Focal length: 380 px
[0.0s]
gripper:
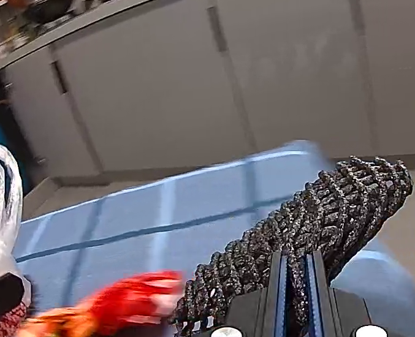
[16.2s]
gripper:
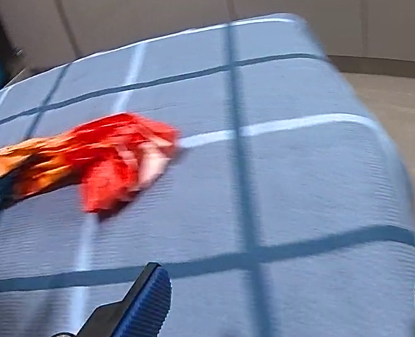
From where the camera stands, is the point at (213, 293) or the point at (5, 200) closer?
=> The point at (213, 293) is closer to the camera.
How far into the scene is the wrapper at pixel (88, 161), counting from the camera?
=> About 265 millimeters from the camera.
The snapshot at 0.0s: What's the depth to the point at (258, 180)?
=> 444 millimeters, roughly.
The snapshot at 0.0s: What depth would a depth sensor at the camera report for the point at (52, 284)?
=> About 393 millimeters.
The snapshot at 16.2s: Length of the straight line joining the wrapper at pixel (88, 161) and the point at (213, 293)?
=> Looks like 137 millimeters.
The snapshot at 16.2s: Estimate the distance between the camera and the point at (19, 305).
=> Looks like 213 millimeters.
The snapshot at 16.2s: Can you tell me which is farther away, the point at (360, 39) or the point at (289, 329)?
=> The point at (360, 39) is further away.
